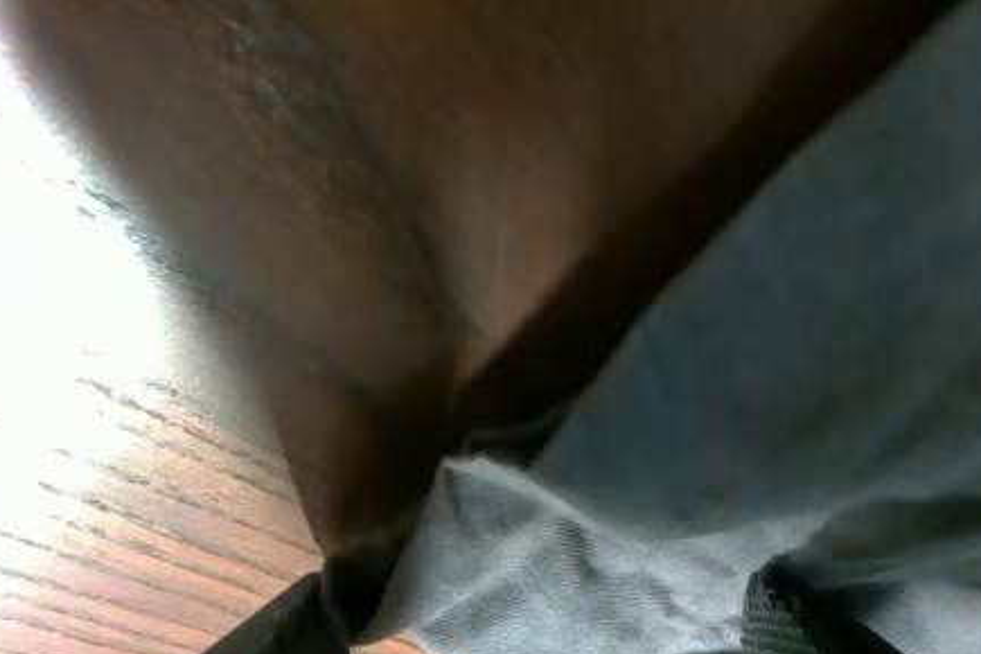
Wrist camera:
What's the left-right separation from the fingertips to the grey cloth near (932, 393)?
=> right 4.3 centimetres
